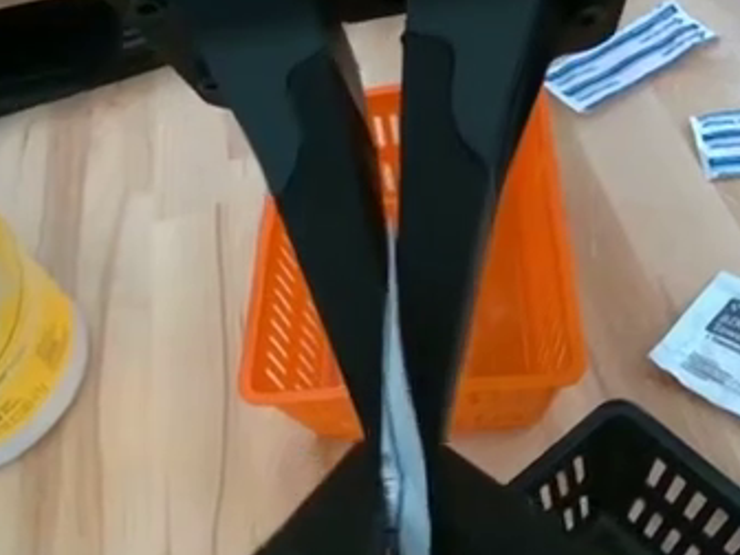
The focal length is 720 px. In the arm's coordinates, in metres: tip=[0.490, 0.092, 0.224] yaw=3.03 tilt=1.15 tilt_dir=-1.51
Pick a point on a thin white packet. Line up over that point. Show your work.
Thin white packet: at (397, 468)
Going straight down, the gripper lands at: (403, 476)
Gap right in the image ≈ 0.003 m
Gap up in the image ≈ -0.011 m
Image right, in the arm's axes = (cos(yaw), sin(yaw)) = (cos(3.03), sin(3.03)) = (-0.994, 0.111)
Image up, in the arm's axes = (-sin(yaw), cos(yaw)) = (-0.111, -0.994)
Move = gap right × image right + gap up × image up = 0.003 × (-0.994, 0.111) + (-0.011) × (-0.111, -0.994) = (-0.002, 0.011) m
Goal = tip + move = (0.490, 0.092) + (-0.002, 0.011) = (0.488, 0.103) m
Distance to move = √((-0.002)² + 0.011²) = 0.011 m
Lined up already (within 0.02 m)? 0.011 < 0.02, so yes
